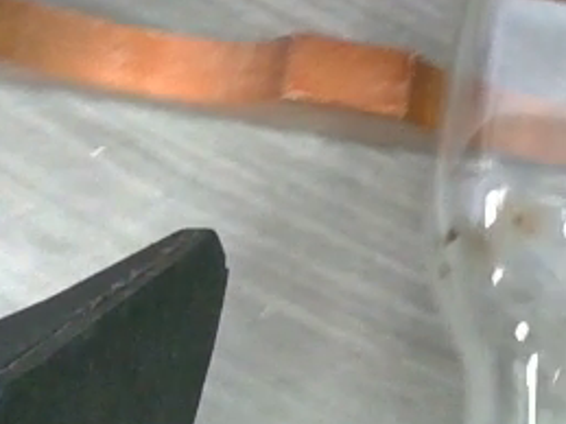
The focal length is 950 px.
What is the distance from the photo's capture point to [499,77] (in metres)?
0.162

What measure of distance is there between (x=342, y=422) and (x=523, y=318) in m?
0.088

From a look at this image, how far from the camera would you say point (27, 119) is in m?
0.253

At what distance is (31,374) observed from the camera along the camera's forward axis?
0.101 m

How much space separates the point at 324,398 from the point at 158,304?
0.360 feet

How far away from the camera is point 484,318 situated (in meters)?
0.158

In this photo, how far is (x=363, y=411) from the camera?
0.232 m

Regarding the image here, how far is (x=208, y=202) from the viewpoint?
0.803 ft

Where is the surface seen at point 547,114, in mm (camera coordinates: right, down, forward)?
(45, -16, 156)

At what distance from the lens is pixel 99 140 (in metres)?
0.250

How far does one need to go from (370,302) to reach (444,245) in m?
0.075

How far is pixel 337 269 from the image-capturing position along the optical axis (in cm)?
23.8

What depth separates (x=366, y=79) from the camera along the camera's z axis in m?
0.201

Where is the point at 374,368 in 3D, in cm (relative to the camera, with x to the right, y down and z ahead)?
(2.3, 3.8, 23.4)

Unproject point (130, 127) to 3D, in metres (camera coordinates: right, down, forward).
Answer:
(-0.036, -0.021, 0.250)
